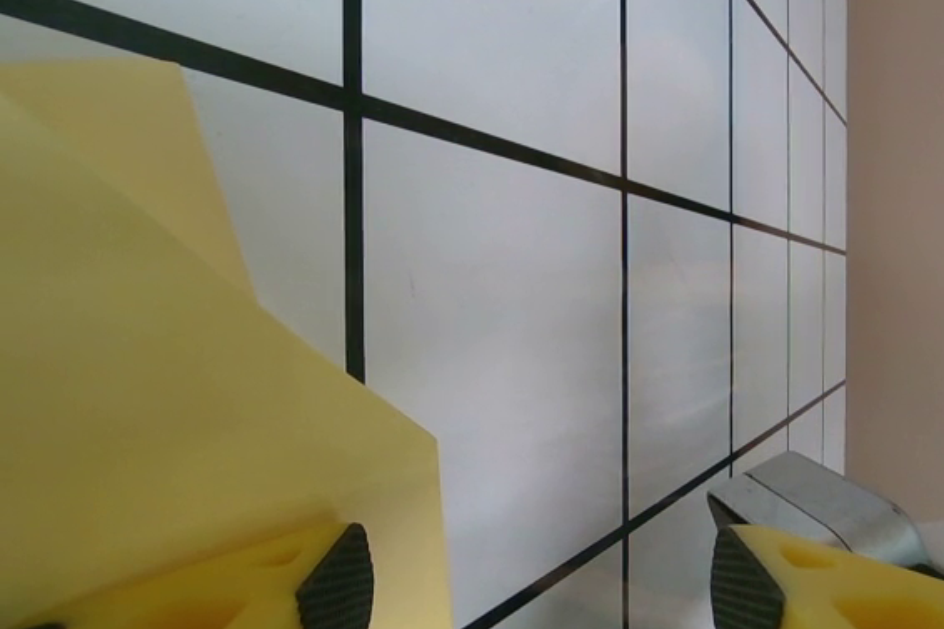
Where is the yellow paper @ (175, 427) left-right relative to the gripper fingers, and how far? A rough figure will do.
Roughly 5 centimeters left.

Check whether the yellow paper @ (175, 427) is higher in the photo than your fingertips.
Yes.

